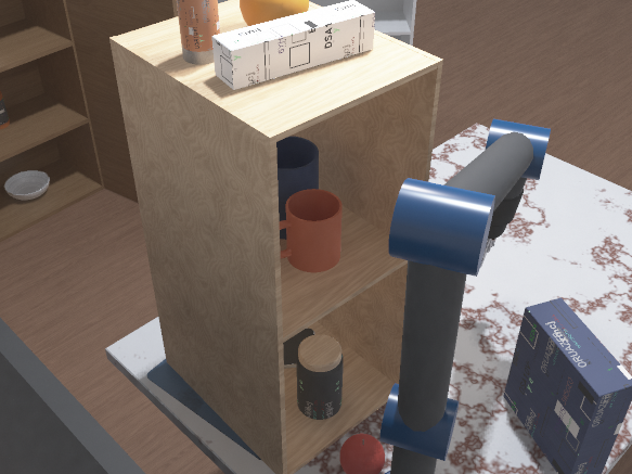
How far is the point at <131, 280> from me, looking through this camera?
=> 89.7 inches
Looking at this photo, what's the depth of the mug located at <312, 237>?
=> 36.6 inches
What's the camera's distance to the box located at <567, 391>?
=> 39.1 inches
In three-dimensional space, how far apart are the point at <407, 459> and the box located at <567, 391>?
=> 9.7 inches
